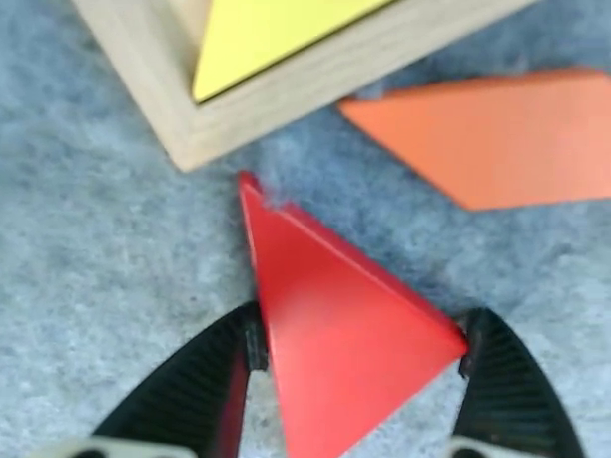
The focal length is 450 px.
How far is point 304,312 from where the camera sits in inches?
4.10

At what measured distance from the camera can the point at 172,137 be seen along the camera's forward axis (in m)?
0.089

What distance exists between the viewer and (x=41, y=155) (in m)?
0.099

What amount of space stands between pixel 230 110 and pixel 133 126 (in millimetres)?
24

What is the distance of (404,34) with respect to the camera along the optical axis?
0.263ft

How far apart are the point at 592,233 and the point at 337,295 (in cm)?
6.2

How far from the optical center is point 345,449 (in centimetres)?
12.2

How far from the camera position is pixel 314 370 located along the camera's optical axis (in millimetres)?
111

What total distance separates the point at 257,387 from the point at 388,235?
5.8cm

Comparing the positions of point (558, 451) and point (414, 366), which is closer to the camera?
point (558, 451)

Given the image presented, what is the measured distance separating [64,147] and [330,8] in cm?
6.3

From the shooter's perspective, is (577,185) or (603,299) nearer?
(577,185)

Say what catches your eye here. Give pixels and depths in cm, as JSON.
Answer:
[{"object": "red triangle", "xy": [342, 326], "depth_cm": 10.5}]

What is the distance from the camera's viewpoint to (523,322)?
0.116m

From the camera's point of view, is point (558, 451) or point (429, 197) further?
point (429, 197)

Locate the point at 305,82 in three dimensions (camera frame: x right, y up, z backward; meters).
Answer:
(0.000, 0.027, -0.084)

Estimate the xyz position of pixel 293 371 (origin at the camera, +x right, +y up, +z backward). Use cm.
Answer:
(-0.3, -3.5, -11.1)

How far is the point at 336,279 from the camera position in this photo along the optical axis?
0.329 feet
